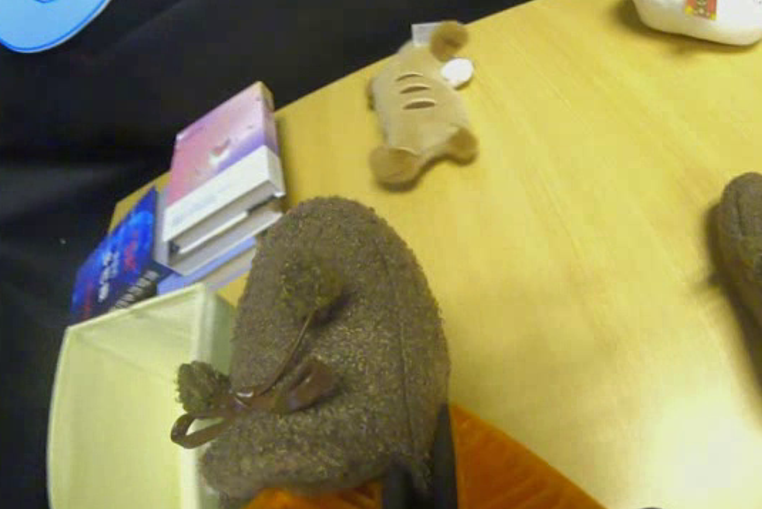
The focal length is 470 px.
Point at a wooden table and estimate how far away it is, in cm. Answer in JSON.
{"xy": [597, 231], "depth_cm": 38.9}
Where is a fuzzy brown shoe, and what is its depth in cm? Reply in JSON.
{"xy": [333, 345], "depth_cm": 12.4}
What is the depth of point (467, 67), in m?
0.578
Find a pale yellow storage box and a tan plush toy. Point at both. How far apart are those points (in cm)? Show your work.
Pale yellow storage box: pixel (120, 431), depth ≈ 32.0 cm
Tan plush toy: pixel (419, 103), depth ≈ 49.6 cm
Difference across the image ≈ 45.9 cm
Depth difference = 49.6 - 32.0 = 17.6 cm
Distance = sqrt(difference across the image^2 + depth difference^2) = sqrt(45.9^2 + 17.6^2) = 49.2 cm
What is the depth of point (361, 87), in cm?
69.7
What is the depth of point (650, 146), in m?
0.419
